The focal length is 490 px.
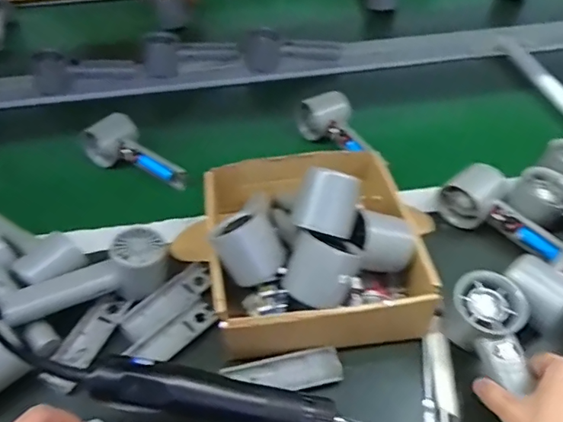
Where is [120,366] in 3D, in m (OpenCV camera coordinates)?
(-0.120, 0.116, 0.360)

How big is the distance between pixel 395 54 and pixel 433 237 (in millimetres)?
428

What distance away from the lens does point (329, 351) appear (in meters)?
0.46

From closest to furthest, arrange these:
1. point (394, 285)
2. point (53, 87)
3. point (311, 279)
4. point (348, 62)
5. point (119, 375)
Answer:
point (119, 375), point (311, 279), point (394, 285), point (53, 87), point (348, 62)

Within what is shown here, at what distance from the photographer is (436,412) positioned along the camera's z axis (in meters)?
0.43

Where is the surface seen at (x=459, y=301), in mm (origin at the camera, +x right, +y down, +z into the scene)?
(155, 79, 439)

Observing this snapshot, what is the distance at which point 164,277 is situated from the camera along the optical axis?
1.637 feet

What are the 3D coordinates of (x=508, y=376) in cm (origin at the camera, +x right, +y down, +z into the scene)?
(18.9, 13.9, 42.0)

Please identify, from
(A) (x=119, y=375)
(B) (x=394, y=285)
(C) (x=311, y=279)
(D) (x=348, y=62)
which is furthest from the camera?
(D) (x=348, y=62)

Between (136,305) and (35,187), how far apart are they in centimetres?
52.0

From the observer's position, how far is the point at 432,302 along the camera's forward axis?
0.43m

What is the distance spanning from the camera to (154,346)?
46.2 centimetres

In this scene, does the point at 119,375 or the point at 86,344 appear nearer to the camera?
the point at 119,375

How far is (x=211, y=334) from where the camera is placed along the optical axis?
47.5 centimetres

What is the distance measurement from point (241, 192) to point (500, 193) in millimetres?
288

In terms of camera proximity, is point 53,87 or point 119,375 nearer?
point 119,375

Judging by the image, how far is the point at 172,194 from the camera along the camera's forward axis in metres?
1.02

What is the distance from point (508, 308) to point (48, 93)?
70.3 cm

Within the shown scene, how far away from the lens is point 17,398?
0.42 meters

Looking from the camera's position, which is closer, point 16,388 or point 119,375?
point 119,375

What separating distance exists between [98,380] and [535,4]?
1.10 m

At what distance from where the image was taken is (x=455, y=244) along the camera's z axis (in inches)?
22.23

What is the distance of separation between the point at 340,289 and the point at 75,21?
0.78 meters
